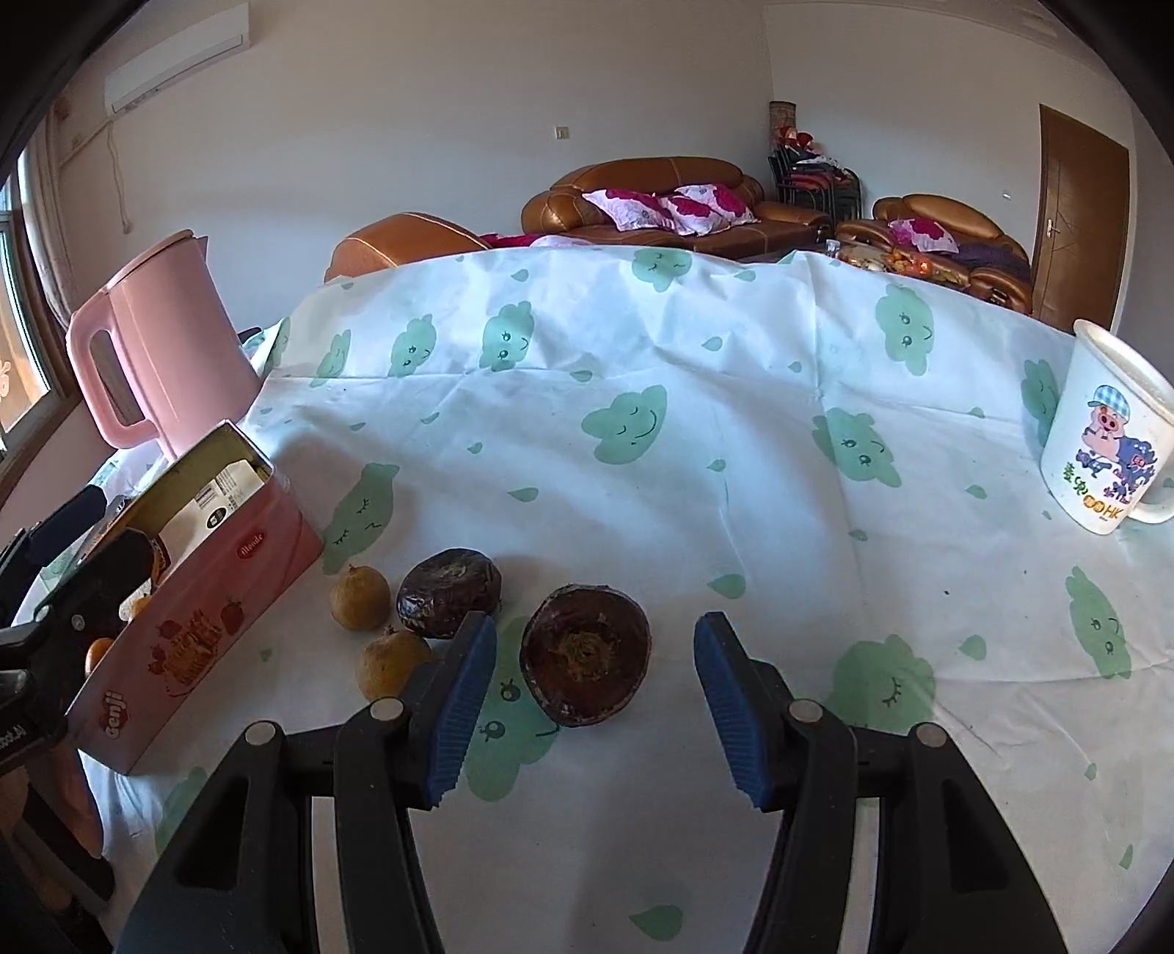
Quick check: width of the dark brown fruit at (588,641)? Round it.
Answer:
4 cm
